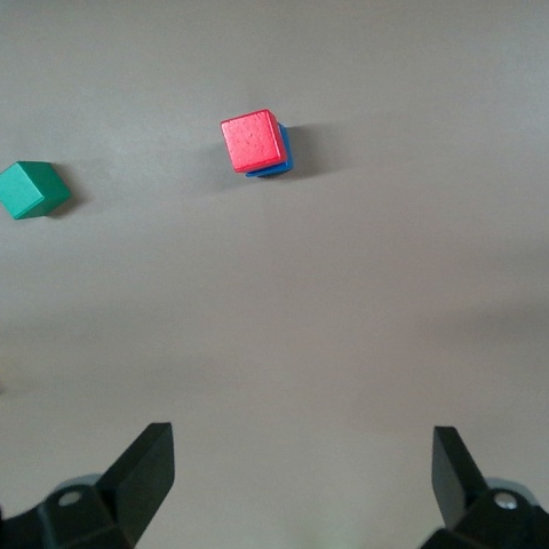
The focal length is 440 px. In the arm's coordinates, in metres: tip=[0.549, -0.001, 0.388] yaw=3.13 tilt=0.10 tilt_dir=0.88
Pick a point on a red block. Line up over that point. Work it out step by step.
Red block: at (254, 137)
Going straight down, the gripper lands at: (344, 263)
Offset right in the picture ≈ -0.083 m
Offset up in the picture ≈ 0.142 m
Picture right, in the arm's axes = (cos(yaw), sin(yaw)) = (cos(3.13), sin(3.13)) = (-1.000, 0.012)
Picture up, in the arm's axes = (-sin(yaw), cos(yaw)) = (-0.012, -1.000)
Move = offset right * picture right + offset up * picture up = -0.083 * (-1.000, 0.012) + 0.142 * (-0.012, -1.000) = (0.081, -0.143) m
Target = tip + move = (0.549, -0.001) + (0.081, -0.143) = (0.630, -0.144) m
Length of the move = sqrt(0.081^2 + (-0.143)^2) = 0.164 m
Lined up already (within 0.02 m)? 0.164 >= 0.02, so no
